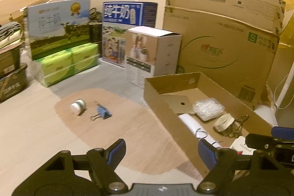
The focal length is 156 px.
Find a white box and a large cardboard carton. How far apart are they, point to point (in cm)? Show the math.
White box: at (153, 54), depth ~ 42.6 cm
Large cardboard carton: at (225, 49), depth ~ 44.0 cm
Gap in the image plane ~ 22.6 cm
Depth gap = 44.0 - 42.6 = 1.4 cm
Straight-line distance = sqrt(gap in the image plane**2 + depth gap**2) = sqrt(22.6**2 + 1.4**2) = 22.6 cm
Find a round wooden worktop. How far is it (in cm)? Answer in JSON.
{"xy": [129, 130], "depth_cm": 35.0}
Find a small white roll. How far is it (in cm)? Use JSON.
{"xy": [78, 106], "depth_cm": 35.2}
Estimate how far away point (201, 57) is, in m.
0.49
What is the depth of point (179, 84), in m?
0.50
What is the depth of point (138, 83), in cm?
51.3
